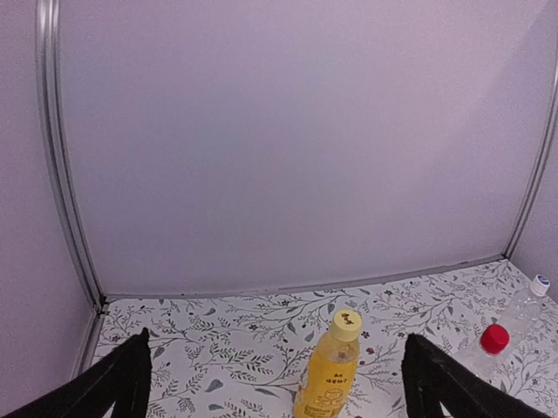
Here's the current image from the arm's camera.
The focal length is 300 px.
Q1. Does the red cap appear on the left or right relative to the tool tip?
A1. right

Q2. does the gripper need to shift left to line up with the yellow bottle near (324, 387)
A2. no

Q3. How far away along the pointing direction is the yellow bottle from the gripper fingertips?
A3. 11.0 cm

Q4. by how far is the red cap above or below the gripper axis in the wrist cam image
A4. down 13.9 cm

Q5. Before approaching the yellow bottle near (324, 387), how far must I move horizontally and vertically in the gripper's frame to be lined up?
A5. right 5.4 cm, down 22.3 cm

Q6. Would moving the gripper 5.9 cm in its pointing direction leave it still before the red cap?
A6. yes

